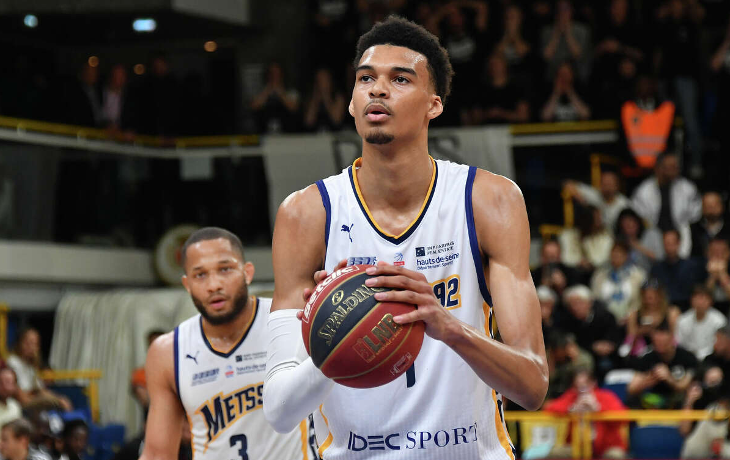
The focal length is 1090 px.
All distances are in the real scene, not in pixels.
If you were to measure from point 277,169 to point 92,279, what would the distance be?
3.09 metres

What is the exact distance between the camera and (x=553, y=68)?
14.8m

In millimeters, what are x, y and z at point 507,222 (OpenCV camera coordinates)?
(494, -25, 3785)

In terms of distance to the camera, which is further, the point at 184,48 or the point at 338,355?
the point at 184,48

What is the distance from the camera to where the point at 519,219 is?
3803mm

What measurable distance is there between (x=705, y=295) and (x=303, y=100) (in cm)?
822

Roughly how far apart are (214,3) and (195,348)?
1321 cm

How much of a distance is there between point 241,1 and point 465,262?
1568 centimetres

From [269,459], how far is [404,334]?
8.36 feet

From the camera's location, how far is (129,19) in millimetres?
18015

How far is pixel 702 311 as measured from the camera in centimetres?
1078

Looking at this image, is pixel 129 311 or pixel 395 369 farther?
pixel 129 311

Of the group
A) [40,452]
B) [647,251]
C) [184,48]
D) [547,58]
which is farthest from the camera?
[184,48]

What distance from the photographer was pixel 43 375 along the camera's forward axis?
1311 cm

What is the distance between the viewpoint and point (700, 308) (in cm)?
1078

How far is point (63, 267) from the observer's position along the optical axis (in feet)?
49.1

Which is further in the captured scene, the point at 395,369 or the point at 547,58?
the point at 547,58

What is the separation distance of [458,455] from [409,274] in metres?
0.86

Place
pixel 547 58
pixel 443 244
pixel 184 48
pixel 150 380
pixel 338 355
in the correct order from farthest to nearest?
pixel 184 48
pixel 547 58
pixel 150 380
pixel 443 244
pixel 338 355

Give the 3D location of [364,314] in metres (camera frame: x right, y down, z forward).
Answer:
(0.00, 0.25, 3.24)

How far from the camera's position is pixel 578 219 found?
12751 mm

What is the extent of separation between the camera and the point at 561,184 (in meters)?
13.8

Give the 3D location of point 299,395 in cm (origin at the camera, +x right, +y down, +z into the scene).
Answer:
(-21, 54, 355)
